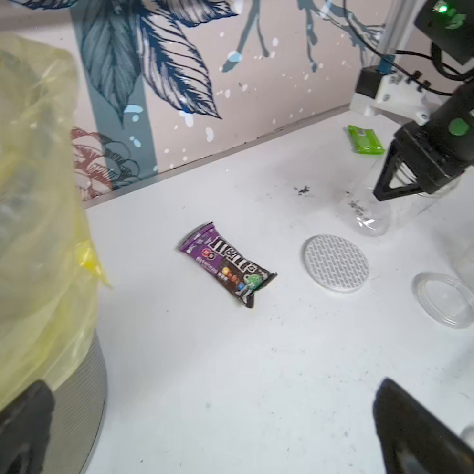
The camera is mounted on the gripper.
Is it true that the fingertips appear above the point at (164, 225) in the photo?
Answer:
no
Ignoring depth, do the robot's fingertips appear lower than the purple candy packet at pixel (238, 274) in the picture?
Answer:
yes
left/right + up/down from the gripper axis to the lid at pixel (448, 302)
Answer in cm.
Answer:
30.3 cm to the right / 19.2 cm down
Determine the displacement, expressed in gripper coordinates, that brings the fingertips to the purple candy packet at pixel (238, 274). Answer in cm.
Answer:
3.7 cm to the right / 15.8 cm down / 26.2 cm forward
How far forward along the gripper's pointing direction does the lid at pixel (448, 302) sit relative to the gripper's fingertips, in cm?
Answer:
around 25.1 cm
